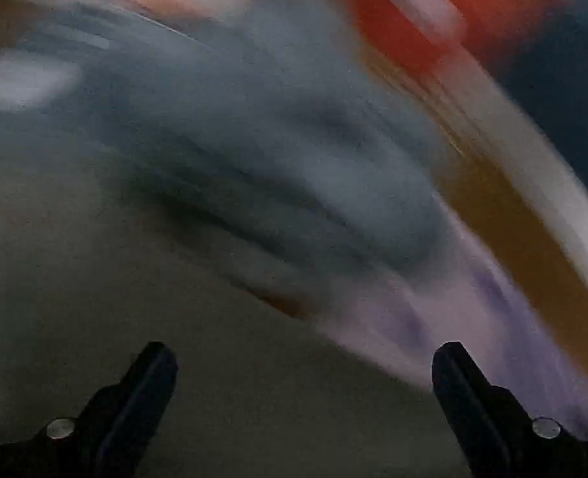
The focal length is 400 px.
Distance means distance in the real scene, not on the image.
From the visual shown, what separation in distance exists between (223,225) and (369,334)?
9.7 centimetres

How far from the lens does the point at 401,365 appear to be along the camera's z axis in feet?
0.69

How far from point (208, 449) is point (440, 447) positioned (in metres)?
0.13

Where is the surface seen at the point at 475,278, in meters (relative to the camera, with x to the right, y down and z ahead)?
(0.155, 0.034, 0.314)

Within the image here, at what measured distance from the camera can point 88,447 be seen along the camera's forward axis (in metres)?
0.07

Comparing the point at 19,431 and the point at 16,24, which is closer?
the point at 19,431

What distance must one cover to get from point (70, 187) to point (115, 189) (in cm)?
2.2

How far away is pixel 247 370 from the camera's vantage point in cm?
15.9

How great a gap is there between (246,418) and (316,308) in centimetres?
7.0

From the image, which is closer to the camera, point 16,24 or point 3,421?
point 3,421

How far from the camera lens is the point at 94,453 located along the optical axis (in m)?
0.06

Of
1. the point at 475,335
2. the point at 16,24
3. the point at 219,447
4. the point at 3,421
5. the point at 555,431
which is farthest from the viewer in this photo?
the point at 475,335

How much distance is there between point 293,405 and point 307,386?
0.042 feet

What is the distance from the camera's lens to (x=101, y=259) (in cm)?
14.9

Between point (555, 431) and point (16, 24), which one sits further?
point (16, 24)

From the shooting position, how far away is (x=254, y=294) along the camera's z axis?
183 mm

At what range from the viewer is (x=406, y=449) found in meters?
0.18

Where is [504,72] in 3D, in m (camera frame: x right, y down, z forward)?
(0.241, -0.192, 0.382)

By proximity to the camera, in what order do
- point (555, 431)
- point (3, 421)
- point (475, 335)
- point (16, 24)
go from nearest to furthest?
1. point (555, 431)
2. point (3, 421)
3. point (16, 24)
4. point (475, 335)

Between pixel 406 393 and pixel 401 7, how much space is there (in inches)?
13.06

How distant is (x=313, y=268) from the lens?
0.21 meters

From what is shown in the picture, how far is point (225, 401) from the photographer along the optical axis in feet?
0.48

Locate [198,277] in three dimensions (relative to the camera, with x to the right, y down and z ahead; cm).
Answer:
(-4.2, 1.7, 17.1)
